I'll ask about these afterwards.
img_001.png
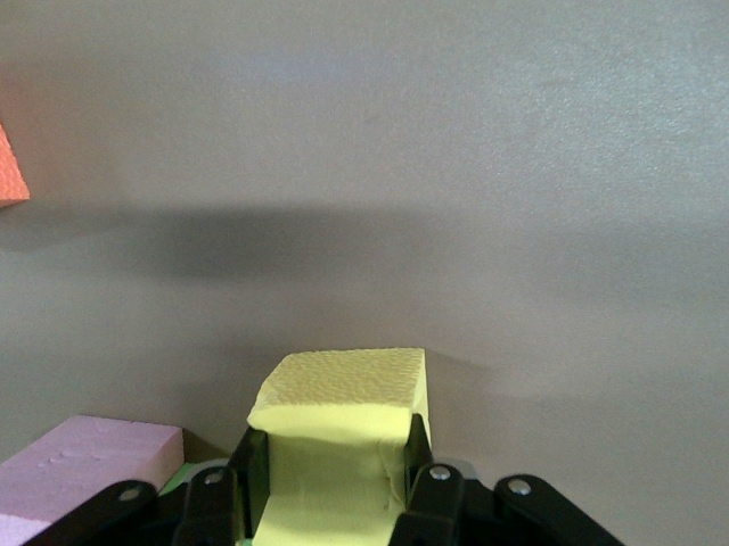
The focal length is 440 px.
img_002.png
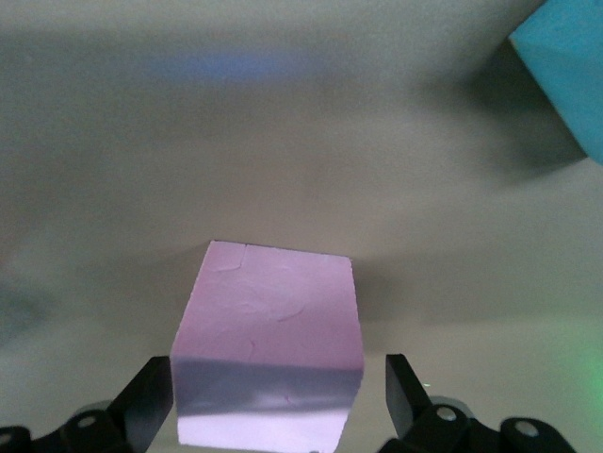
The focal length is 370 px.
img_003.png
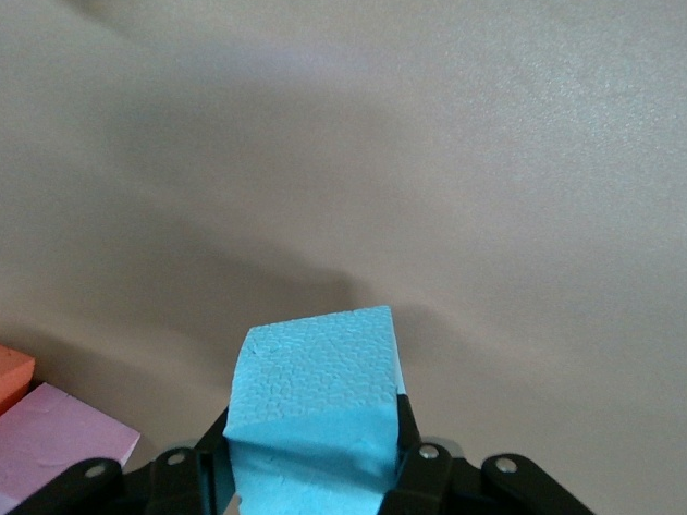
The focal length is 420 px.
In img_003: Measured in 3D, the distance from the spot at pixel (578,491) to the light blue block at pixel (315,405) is 19.8 centimetres.
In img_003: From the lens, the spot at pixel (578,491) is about 22.9 centimetres away.
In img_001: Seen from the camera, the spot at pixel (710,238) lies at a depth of 15.9 centimetres.
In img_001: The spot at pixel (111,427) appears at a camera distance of 21.5 centimetres.
